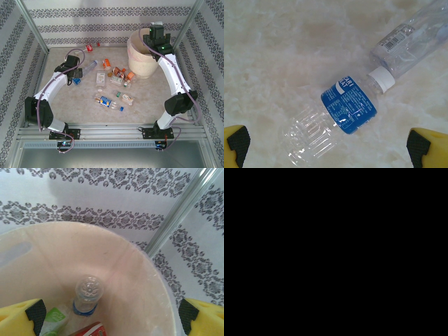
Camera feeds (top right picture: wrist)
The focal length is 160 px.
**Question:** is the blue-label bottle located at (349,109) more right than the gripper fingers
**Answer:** Yes.

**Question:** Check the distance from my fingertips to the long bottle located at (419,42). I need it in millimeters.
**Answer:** Roughly 185 mm.

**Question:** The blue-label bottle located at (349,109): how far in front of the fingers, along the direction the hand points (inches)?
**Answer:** Roughly 3.1 in.

